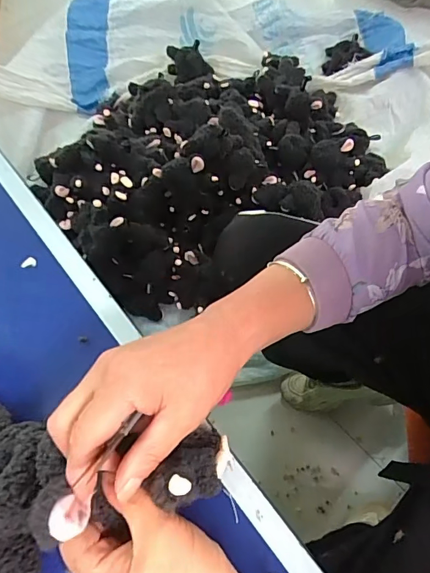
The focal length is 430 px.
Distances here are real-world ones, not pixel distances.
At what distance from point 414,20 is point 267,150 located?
597 millimetres

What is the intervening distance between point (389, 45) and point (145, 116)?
2.187 feet

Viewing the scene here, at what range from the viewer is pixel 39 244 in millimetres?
475

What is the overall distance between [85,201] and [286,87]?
1.814 ft

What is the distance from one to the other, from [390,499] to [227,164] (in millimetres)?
738

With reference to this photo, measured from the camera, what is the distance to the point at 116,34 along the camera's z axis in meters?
1.359

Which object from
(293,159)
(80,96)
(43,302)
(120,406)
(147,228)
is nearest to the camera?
(120,406)

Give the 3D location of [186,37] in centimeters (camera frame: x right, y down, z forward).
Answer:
(-6.2, -69.8, 131.4)

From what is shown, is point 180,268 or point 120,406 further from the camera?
point 180,268

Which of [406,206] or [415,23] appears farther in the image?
[415,23]

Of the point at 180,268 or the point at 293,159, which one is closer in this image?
the point at 180,268

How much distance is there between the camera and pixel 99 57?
135.5 cm

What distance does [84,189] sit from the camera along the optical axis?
0.920 metres

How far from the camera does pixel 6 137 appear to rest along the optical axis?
127.9 centimetres

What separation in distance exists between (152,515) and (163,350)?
0.102 metres

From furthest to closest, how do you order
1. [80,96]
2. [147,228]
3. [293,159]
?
[80,96], [293,159], [147,228]

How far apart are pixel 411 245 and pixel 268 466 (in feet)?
2.005

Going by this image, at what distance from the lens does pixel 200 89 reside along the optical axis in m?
1.153

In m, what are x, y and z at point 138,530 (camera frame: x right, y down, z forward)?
(-0.045, 0.151, 0.265)

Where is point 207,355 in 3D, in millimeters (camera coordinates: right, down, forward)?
(-2, 47, 287)

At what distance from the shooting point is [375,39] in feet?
3.834

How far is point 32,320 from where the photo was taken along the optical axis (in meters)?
0.441

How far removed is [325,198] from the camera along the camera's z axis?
0.997 meters
